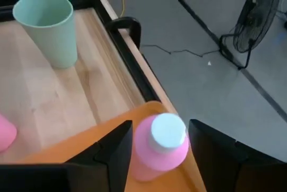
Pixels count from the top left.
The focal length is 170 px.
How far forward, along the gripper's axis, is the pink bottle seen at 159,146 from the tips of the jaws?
~0.8 cm
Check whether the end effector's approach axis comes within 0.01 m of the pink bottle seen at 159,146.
no
